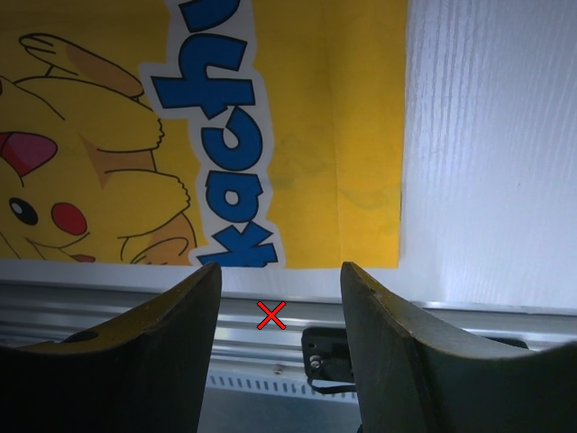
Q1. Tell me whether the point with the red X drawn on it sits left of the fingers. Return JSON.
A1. {"value": true}

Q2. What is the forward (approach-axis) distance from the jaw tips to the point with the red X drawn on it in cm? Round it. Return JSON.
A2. {"value_cm": 7}

